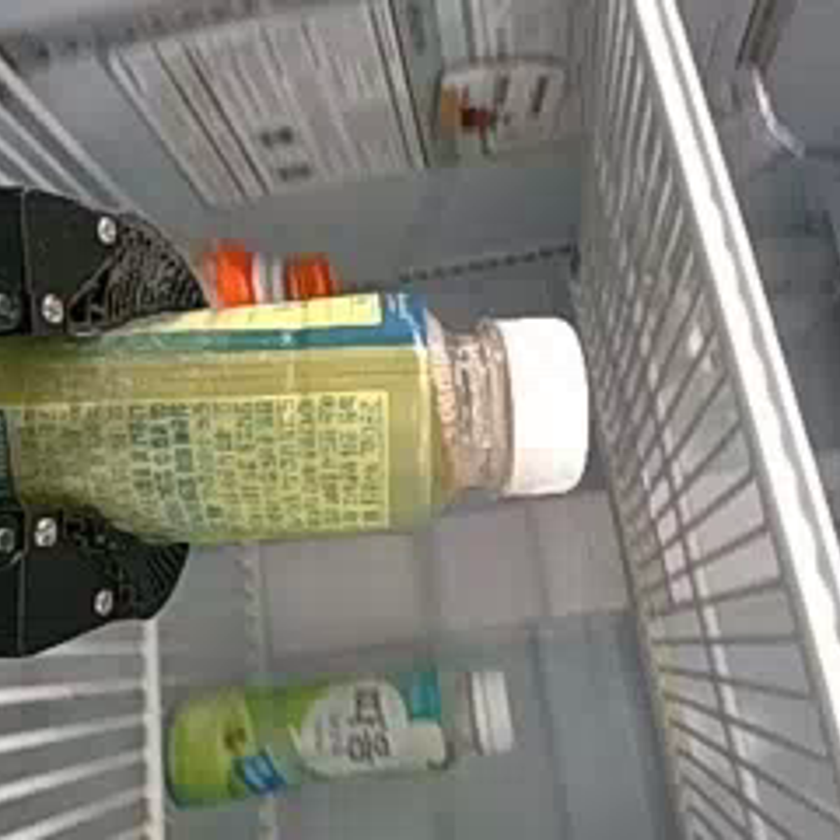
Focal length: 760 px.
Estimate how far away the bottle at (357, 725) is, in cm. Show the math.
Physical size ≈ 17.2 cm
Edge pixels: (166, 755), (505, 703)
Apparent size = √((505 - 166)² + (755 - 703)²) = 343 px
Depth = focal length · physical size / apparent size = 760 · 17.2 / 343 = 38.1 cm
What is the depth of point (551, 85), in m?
0.42
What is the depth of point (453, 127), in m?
0.44
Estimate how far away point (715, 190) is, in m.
0.24
